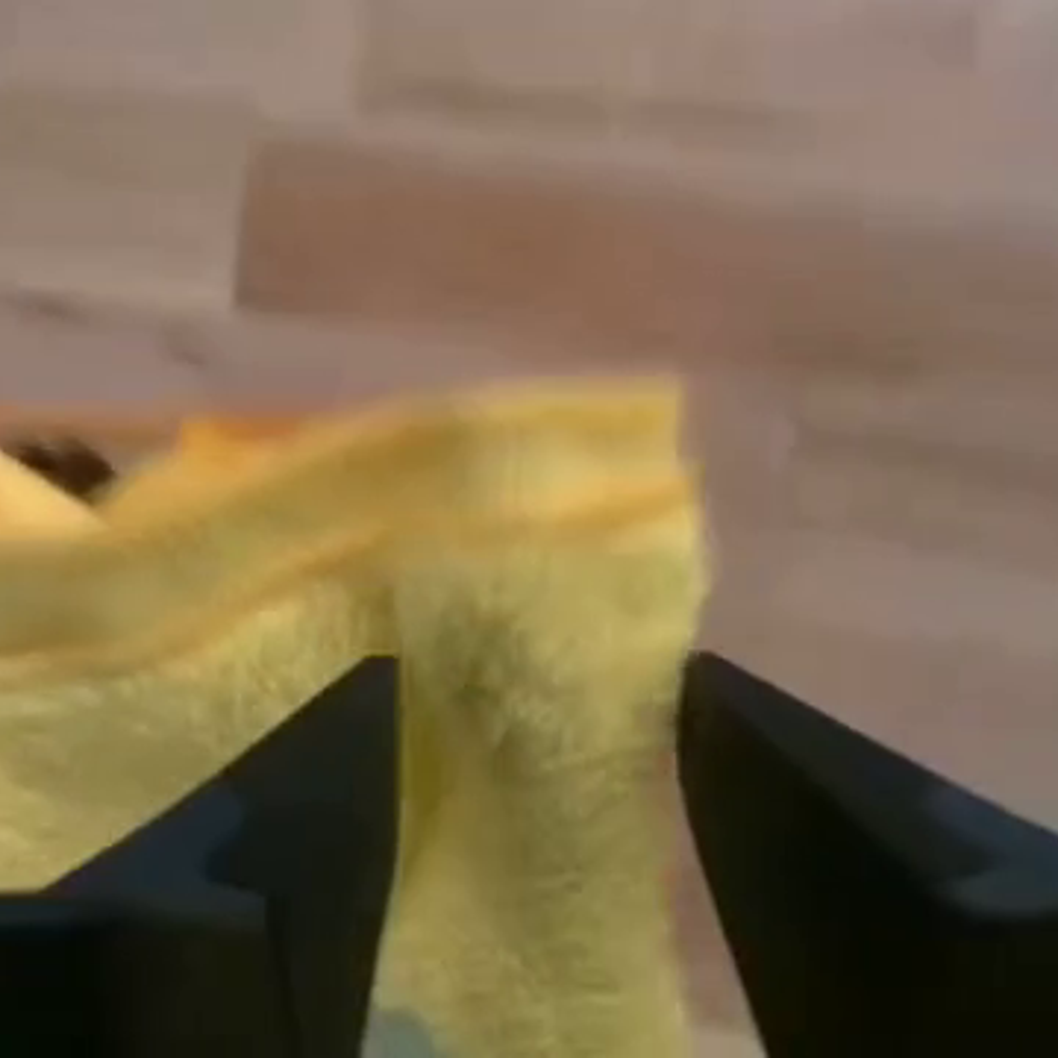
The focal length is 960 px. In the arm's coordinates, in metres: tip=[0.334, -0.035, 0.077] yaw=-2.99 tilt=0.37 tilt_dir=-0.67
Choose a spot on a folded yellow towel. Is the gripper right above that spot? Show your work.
Folded yellow towel: pixel (236, 636)
Spot straight below the gripper: (543, 696)
Error right in the image ≈ -0.033 m
Error up in the image ≈ 0.006 m
Image right, in the arm's axes = (cos(yaw), sin(yaw)) = (cos(-2.99), sin(-2.99)) = (-0.989, -0.151)
Image up, in the arm's axes = (-sin(yaw), cos(yaw)) = (0.151, -0.989)
Move = error right · image right + error up · image up = -0.033 · (-0.989, -0.151) + 0.006 · (0.151, -0.989) = (0.034, -0.001) m
New position = tip + move = (0.334, -0.035) + (0.034, -0.001) = (0.368, -0.036) m
Distance to move = √(0.034² + (-0.001)²) = 0.034 m
Lined up (within 0.02 m)? 0.034 ≥ 0.02, so no
